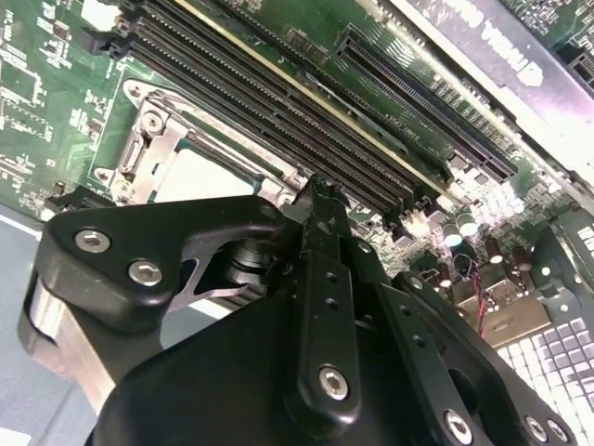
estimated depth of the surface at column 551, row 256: 17.8 cm
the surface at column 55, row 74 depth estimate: 15.5 cm
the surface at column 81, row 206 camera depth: 19.8 cm
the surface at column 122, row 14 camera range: 12.3 cm
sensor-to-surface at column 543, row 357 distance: 16.8 cm
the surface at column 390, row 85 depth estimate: 13.2 cm
